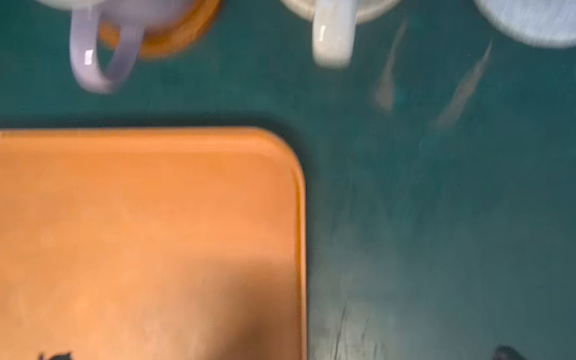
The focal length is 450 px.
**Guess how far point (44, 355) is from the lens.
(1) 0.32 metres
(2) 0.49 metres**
1

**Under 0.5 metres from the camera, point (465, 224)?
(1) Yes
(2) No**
1

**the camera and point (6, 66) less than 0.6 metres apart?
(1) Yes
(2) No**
1

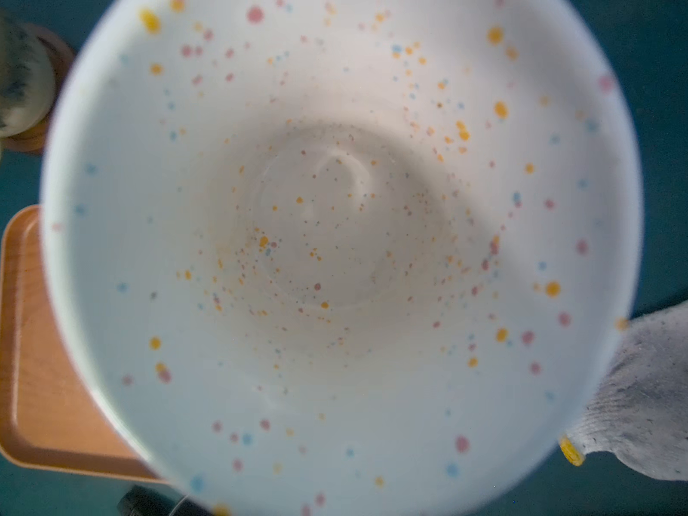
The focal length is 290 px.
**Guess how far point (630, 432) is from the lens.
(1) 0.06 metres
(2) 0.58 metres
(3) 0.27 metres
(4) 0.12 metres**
3

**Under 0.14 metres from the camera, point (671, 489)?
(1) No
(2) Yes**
1

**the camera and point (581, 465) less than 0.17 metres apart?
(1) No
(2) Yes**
1

